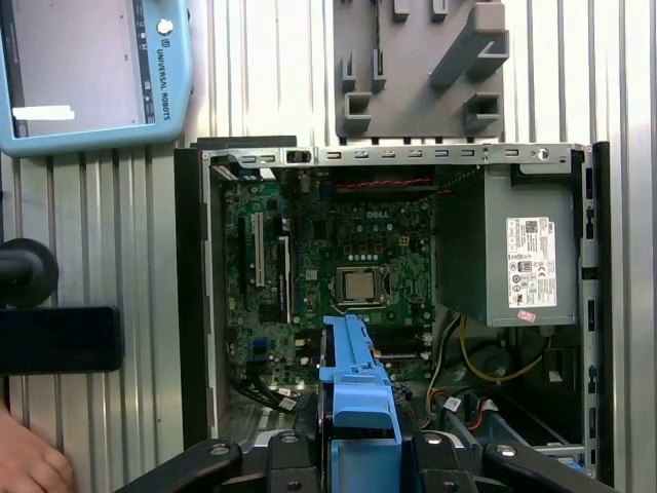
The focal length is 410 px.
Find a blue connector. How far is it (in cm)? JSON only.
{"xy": [365, 464], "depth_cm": 11.7}
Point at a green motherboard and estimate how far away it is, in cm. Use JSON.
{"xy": [311, 257], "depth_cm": 48.2}
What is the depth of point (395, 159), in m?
0.33
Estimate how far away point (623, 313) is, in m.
0.51
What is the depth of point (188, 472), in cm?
9.4
